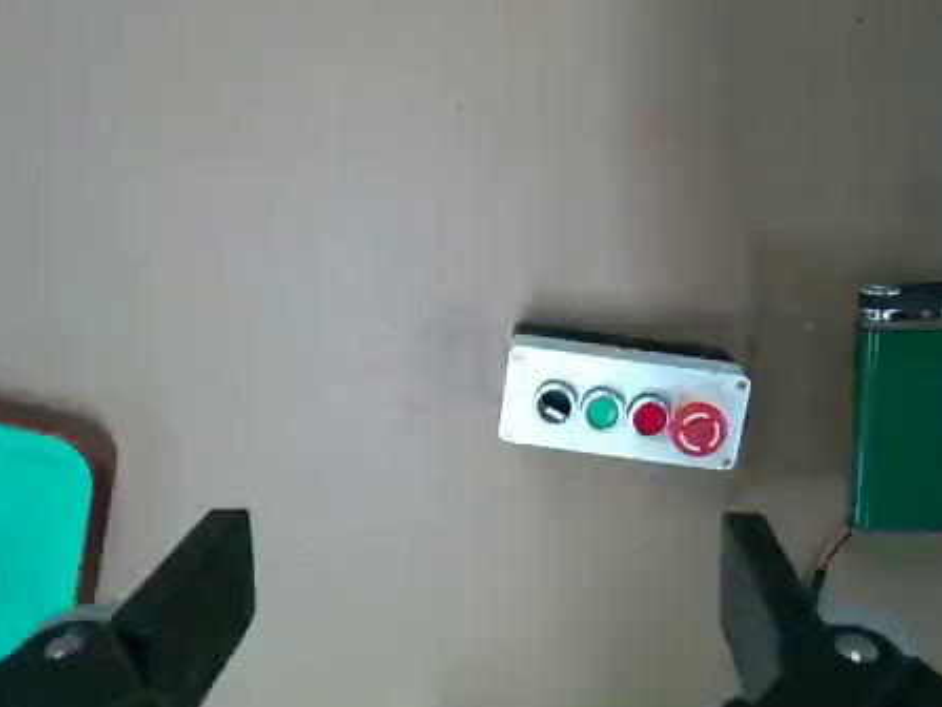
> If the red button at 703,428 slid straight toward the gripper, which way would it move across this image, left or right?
left
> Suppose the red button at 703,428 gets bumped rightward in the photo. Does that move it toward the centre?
no
